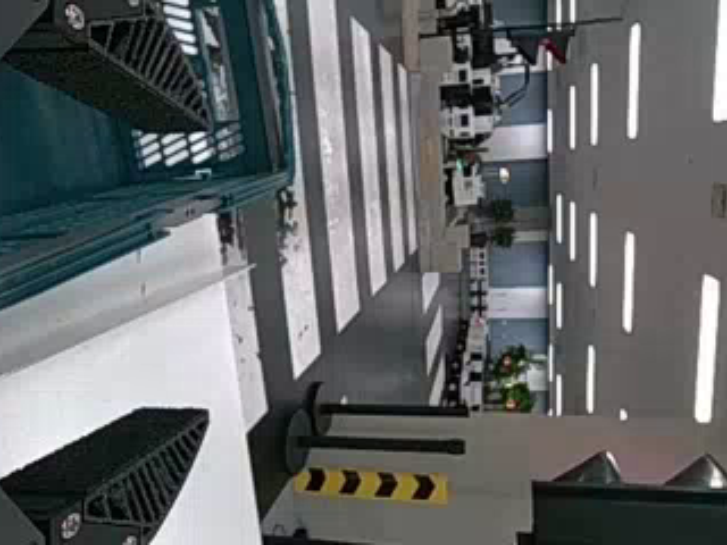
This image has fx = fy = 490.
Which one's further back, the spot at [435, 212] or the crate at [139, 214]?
the spot at [435, 212]
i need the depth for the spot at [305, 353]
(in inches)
109.4 inches
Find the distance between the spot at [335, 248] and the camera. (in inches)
129.7 inches
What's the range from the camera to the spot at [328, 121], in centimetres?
321.3 centimetres
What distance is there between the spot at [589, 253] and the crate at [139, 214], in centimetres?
898.7 centimetres
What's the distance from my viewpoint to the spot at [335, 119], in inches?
131.8 inches
